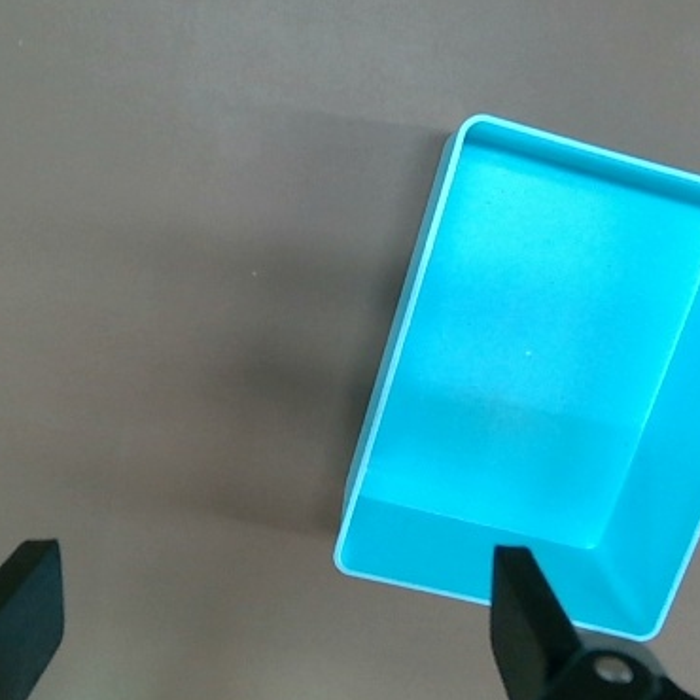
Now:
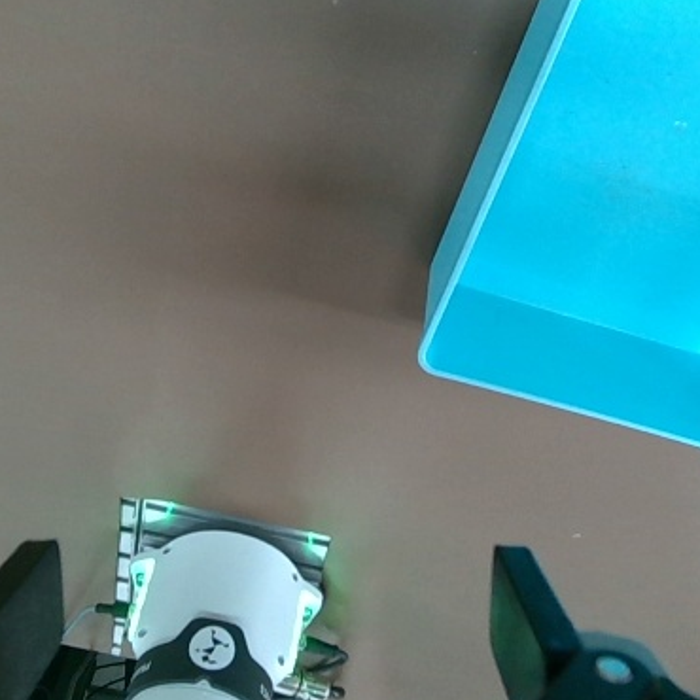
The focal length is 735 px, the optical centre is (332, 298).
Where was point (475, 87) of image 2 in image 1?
[368, 334]
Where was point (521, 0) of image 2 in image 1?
[395, 268]
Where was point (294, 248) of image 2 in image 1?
[227, 474]
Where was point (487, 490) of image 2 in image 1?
out of view
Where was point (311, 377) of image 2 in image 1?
[246, 597]
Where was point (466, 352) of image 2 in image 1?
[378, 554]
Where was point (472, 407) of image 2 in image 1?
[396, 618]
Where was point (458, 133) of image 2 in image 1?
[358, 370]
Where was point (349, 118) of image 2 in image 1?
[269, 361]
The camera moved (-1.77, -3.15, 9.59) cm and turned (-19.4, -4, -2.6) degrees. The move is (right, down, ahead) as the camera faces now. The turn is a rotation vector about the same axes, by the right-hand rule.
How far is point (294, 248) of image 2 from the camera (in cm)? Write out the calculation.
Same point in image 1: (227, 474)
Lens distortion: small
With the camera's turn undone = (227, 474) rotated by (19.4, 4, 2.6) degrees = (279, 218)
Shift in y = 218 - 248 = -30 px
Pixels from centre = 218 - 298 = -80 px
Depth = (focal length * move down - pixels from centre * move ahead) / shift = (735 * (-3.15) - (-80) * 9.59) / (-30) = (-2315.25 - (-767.2)) / (-30) = -1548.05 / (-30) = 51.6 cm
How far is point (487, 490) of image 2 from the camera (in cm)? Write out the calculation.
Same point in image 1: out of view, so can't triangulate
Estimated depth ~ 63.3 cm
